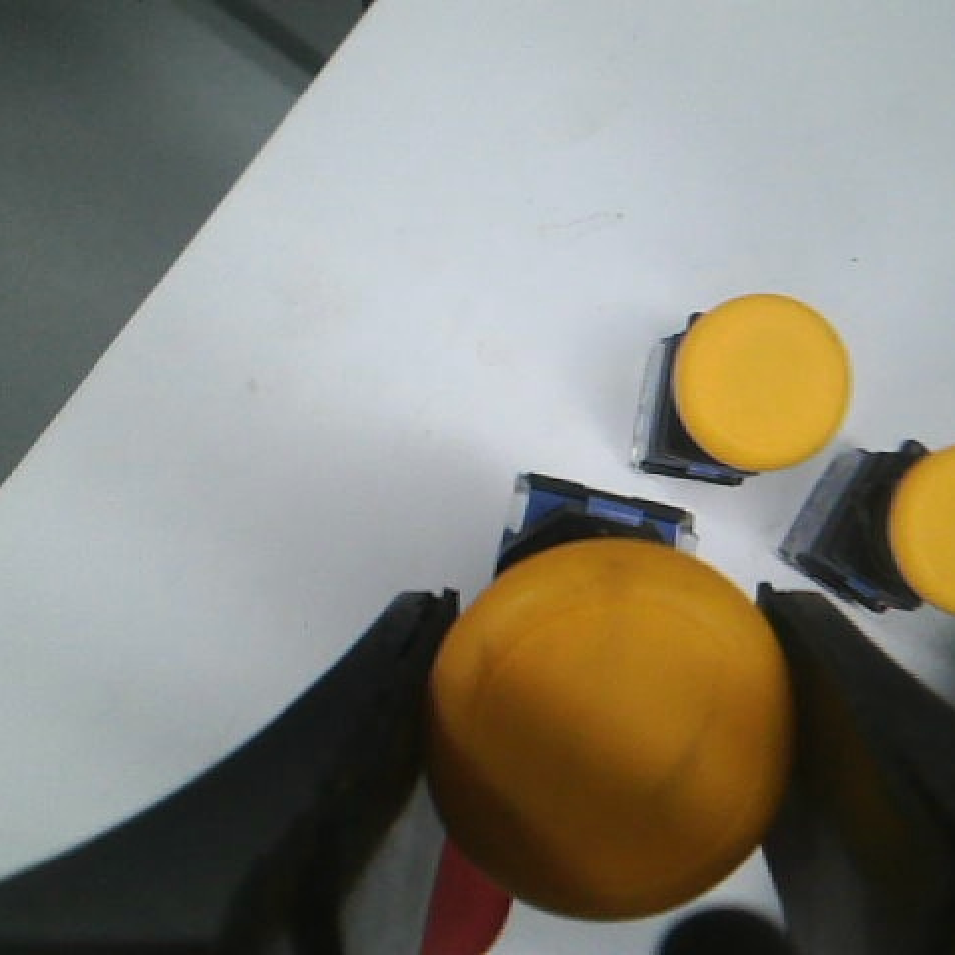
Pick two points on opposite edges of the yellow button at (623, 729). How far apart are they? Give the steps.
Physical span ≈ 3.7 cm
Endpoints: (430, 729), (790, 729)
Span in the image = 790 - 430 = 360 px
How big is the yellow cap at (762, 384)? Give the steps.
Physical span ≈ 3.6 cm
Endpoints: (762, 295), (762, 468)
Span in the image = 468 - 295 = 173 px
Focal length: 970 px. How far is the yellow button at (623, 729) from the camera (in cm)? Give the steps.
Distance = focal length * physical span / span in the image = 970 * 3.7 / 360 = 10.0 cm
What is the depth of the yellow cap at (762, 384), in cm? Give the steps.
Distance = focal length * physical span / span in the image = 970 * 3.6 / 173 = 20.2 cm
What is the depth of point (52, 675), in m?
0.245
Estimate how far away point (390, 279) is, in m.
0.263
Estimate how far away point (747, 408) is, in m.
0.199
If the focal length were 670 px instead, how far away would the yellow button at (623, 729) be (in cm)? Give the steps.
Distance = focal length * physical span / span in the image = 670 * 3.7 / 360 = 6.9 cm
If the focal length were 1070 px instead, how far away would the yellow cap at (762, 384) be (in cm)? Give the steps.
Distance = focal length * physical span / span in the image = 1070 * 3.6 / 173 = 22.3 cm
